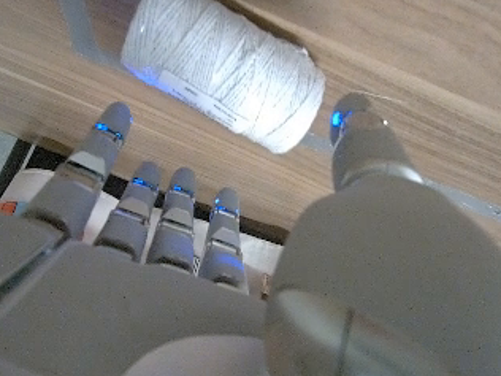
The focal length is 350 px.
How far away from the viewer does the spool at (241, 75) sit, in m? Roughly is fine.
0.17
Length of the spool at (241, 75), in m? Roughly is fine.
0.10
